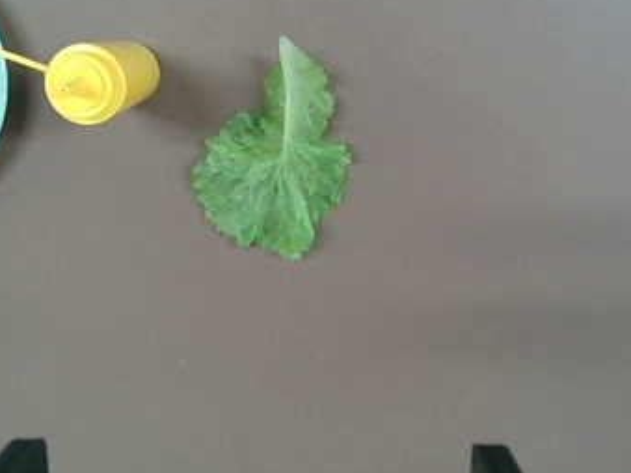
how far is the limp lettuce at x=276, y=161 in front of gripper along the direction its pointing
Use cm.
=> I'd say 40.8 centimeters.
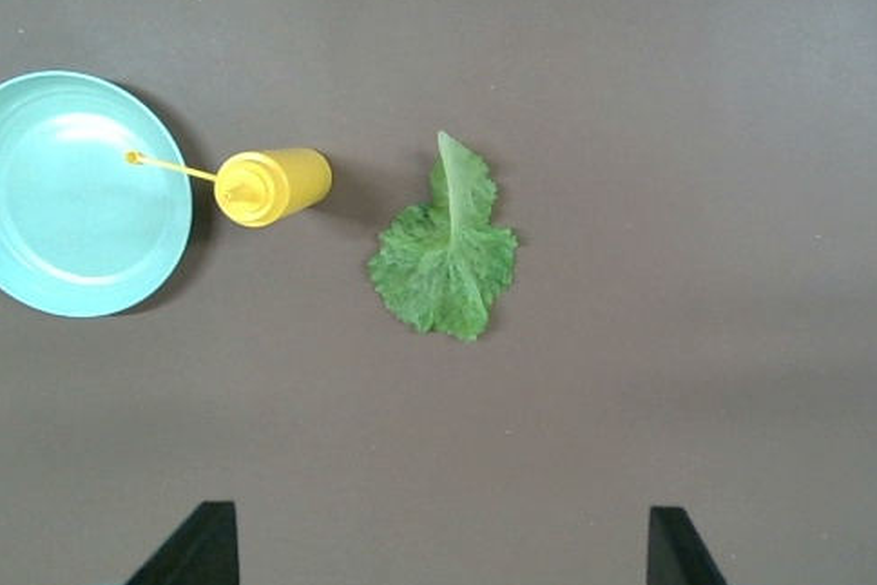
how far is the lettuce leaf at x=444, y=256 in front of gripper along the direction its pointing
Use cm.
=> I'd say 42.1 centimeters.
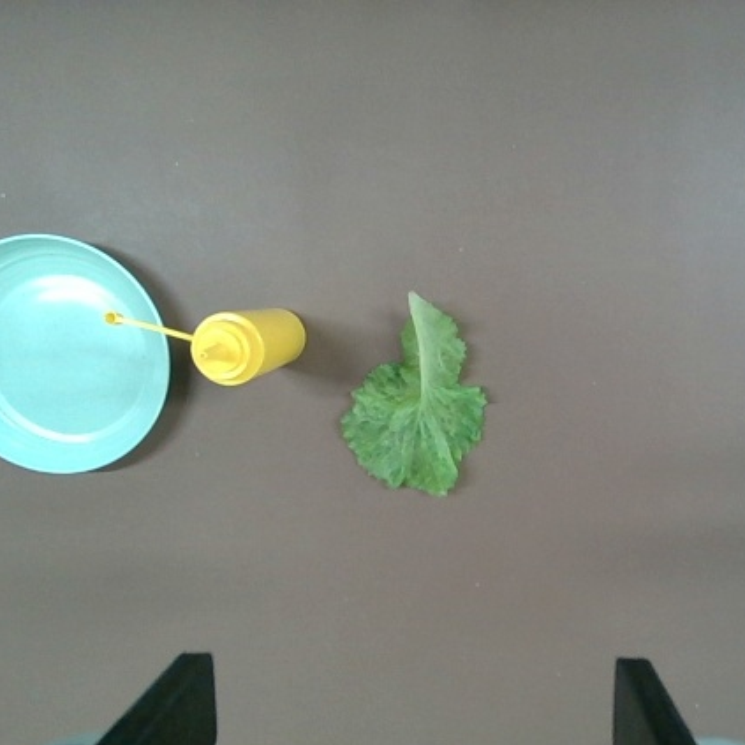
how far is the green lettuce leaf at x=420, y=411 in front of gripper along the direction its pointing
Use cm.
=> I'd say 42.0 centimeters.
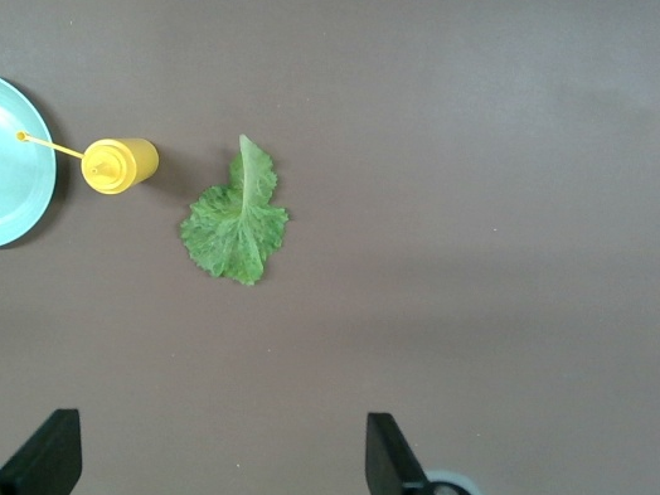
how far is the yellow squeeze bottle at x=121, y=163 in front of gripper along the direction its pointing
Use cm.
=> I'd say 26.8 centimeters.
